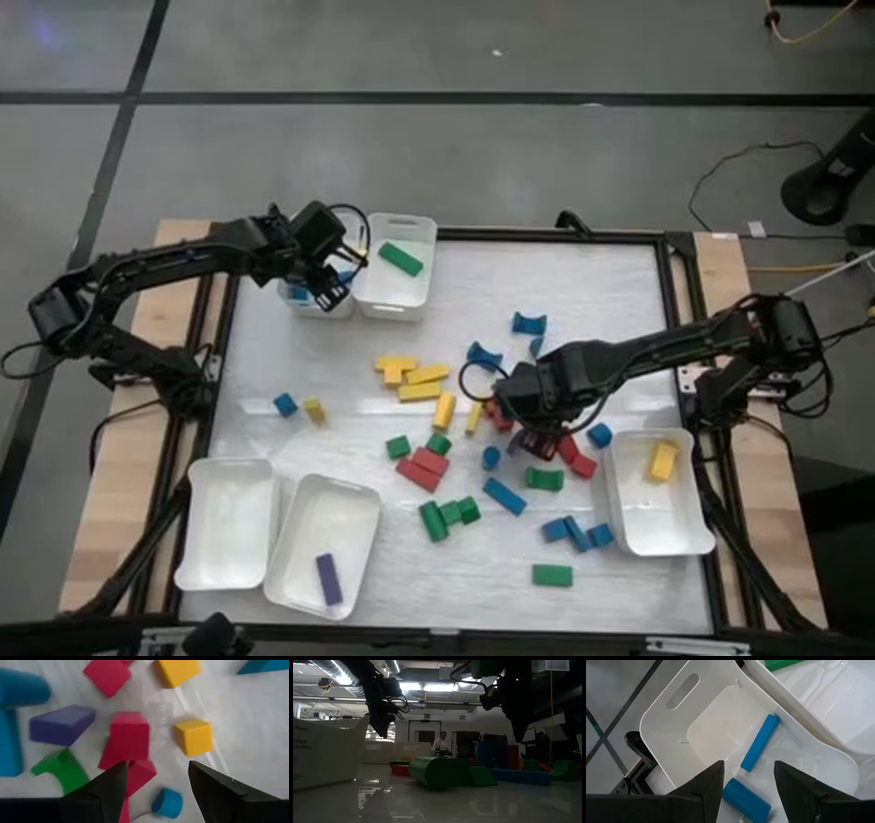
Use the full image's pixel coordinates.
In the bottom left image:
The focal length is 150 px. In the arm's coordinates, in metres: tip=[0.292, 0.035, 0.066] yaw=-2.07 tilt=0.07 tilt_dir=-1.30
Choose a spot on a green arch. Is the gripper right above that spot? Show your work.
Green arch: pixel (63, 771)
Where the gripper would land: (149, 737)
Error right in the picture: about -0.100 m
Error up in the picture: about -0.032 m
Picture right, in the arm's axes = (cos(yaw), sin(yaw)) = (cos(-2.07), sin(-2.07)) = (-0.479, -0.878)
Picture up, in the arm's axes = (-sin(yaw), cos(yaw)) = (0.878, -0.479)
Move = error right * picture right + error up * picture up = -0.100 * (-0.479, -0.878) + (-0.032) * (0.878, -0.479) = (0.020, 0.103) m
New position = tip + move = (0.292, 0.035) + (0.020, 0.103) = (0.312, 0.138) m
Length of the move = sqrt(0.020^2 + 0.103^2) = 0.105 m
Lined up (within 0.02 m)? 0.105 >= 0.02, so no
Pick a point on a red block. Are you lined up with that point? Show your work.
Red block: pixel (130, 735)
Where the gripper would land: (149, 737)
Error right in the picture: about -0.020 m
Error up in the picture: about 0.021 m
Picture right, in the arm's axes = (cos(yaw), sin(yaw)) = (cos(-2.07), sin(-2.07)) = (-0.479, -0.878)
Picture up, in the arm's axes = (-sin(yaw), cos(yaw)) = (0.878, -0.479)
Move = error right * picture right + error up * picture up = -0.020 * (-0.479, -0.878) + 0.021 * (0.878, -0.479) = (0.028, 0.008) m
New position = tip + move = (0.292, 0.035) + (0.028, 0.008) = (0.320, 0.043) m
Length of the move = sqrt(0.028^2 + 0.008^2) = 0.029 m
Lined up (within 0.02 m)? 0.029 >= 0.02, so no
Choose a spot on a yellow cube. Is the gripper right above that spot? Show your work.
Yellow cube: pixel (194, 737)
Where the gripper would land: (149, 737)
Error right in the picture: about 0.043 m
Error up in the picture: about 0.009 m
Picture right, in the arm's axes = (cos(yaw), sin(yaw)) = (cos(-2.07), sin(-2.07)) = (-0.479, -0.878)
Picture up, in the arm's axes = (-sin(yaw), cos(yaw)) = (0.878, -0.479)
Move = error right * picture right + error up * picture up = 0.043 * (-0.479, -0.878) + 0.009 * (0.878, -0.479) = (-0.013, -0.042) m
New position = tip + move = (0.292, 0.035) + (-0.013, -0.042) = (0.279, -0.007) m
Length of the move = sqrt((-0.013)^2 + (-0.042)^2) = 0.044 m
Lined up (within 0.02 m)? 0.044 >= 0.02, so no
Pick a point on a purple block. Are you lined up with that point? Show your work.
Purple block: pixel (61, 723)
Where the gripper would land: (149, 737)
Error right in the picture: about -0.062 m
Error up in the picture: about 0.034 m
Picture right, in the arm's axes = (cos(yaw), sin(yaw)) = (cos(-2.07), sin(-2.07)) = (-0.479, -0.878)
Picture up, in the arm's axes = (-sin(yaw), cos(yaw)) = (0.878, -0.479)
Move = error right * picture right + error up * picture up = -0.062 * (-0.479, -0.878) + 0.034 * (0.878, -0.479) = (0.060, 0.038) m
New position = tip + move = (0.292, 0.035) + (0.060, 0.038) = (0.352, 0.073) m
Length of the move = sqrt(0.060^2 + 0.038^2) = 0.071 m
Lined up (within 0.02 m)? 0.071 >= 0.02, so no
